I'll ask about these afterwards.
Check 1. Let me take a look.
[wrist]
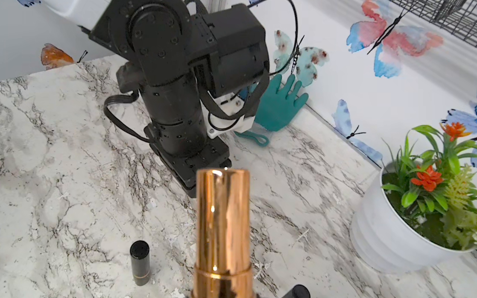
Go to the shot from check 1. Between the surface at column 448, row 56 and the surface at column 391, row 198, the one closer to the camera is the surface at column 391, row 198.
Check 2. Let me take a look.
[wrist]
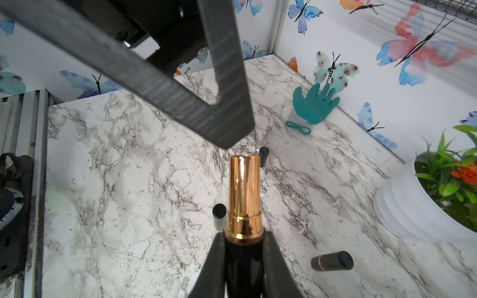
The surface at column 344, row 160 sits 404 millimeters from the camera.
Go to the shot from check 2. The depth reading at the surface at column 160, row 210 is 298 millimeters.
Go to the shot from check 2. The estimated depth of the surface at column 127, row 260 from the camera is 253 millimeters.
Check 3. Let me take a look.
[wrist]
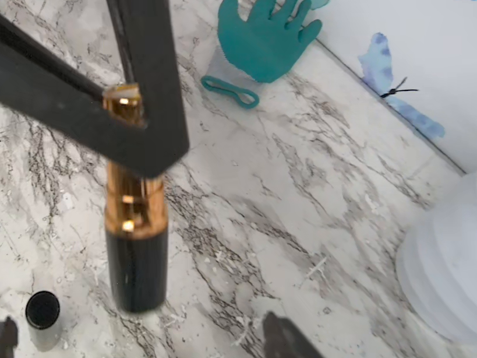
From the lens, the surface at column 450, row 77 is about 528 millimeters away.
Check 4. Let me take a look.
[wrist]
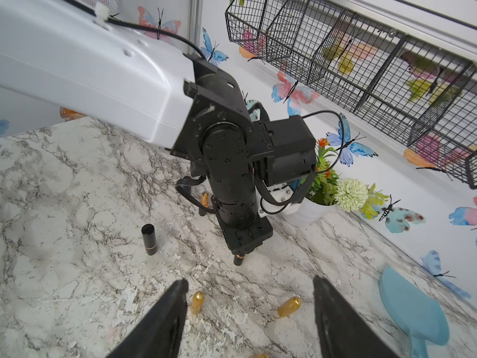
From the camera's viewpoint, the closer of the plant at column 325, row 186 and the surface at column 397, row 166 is the plant at column 325, row 186.
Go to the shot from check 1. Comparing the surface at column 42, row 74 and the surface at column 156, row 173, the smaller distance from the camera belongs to the surface at column 156, row 173.
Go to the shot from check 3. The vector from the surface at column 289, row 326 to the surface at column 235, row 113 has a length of 359 millimeters.
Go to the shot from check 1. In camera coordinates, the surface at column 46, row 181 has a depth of 387 millimeters.
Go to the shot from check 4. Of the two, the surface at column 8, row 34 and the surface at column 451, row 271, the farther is the surface at column 451, row 271.
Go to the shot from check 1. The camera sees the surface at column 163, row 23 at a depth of 180 millimeters.
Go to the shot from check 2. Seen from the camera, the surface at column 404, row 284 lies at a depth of 272 millimeters.
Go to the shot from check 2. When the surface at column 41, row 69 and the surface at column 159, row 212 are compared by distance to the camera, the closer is the surface at column 159, row 212.
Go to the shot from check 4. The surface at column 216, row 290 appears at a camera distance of 374 millimeters.
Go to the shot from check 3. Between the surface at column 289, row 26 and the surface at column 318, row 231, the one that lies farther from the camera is the surface at column 289, row 26.
